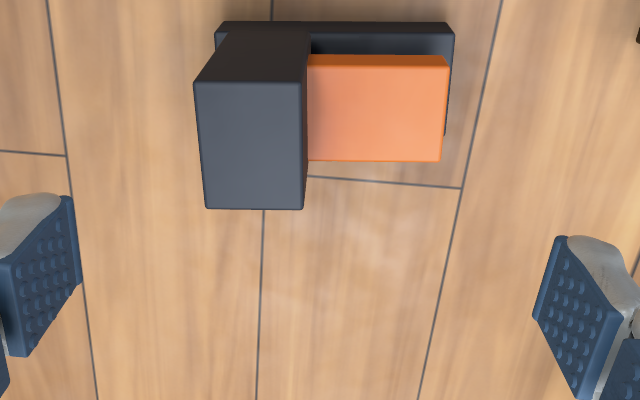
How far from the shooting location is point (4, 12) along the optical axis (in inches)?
13.95

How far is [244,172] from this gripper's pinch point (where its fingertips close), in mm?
132

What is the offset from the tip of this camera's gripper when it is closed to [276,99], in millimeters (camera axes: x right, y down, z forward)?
(-16, -54, 110)

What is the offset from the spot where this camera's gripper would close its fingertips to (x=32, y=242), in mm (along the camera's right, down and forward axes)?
(-53, -5, -23)

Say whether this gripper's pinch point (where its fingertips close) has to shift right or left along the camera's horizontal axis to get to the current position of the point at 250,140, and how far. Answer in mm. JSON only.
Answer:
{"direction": "left", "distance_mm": 28}

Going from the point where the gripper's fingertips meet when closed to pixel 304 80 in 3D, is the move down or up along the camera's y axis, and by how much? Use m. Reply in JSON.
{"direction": "up", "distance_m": 0.065}

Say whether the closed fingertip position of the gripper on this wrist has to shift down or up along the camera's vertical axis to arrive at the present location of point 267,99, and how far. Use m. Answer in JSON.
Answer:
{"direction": "up", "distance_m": 0.054}

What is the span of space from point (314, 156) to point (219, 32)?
87 millimetres

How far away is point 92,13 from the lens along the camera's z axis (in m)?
0.35

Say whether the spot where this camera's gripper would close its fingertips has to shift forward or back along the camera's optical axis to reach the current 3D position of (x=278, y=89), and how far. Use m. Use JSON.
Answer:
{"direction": "forward", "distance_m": 0.108}

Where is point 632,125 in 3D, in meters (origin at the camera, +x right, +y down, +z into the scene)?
(0.193, -0.046, 0.377)

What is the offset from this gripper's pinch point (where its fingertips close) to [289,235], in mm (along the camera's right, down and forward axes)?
(-19, 12, 281)

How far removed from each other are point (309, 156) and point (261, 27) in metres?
0.08

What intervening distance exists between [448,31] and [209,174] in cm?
15.4

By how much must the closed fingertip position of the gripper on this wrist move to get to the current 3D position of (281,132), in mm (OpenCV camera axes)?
(-14, -41, 117)

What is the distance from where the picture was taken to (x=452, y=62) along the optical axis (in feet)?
1.09

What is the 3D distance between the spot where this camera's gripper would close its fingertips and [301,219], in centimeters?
27.5

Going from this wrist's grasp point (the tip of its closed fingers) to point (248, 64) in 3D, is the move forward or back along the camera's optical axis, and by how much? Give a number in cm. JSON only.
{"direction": "forward", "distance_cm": 12.9}

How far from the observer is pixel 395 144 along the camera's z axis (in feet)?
1.00

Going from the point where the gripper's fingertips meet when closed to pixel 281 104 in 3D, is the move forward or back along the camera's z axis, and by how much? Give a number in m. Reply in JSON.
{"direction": "forward", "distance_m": 0.111}
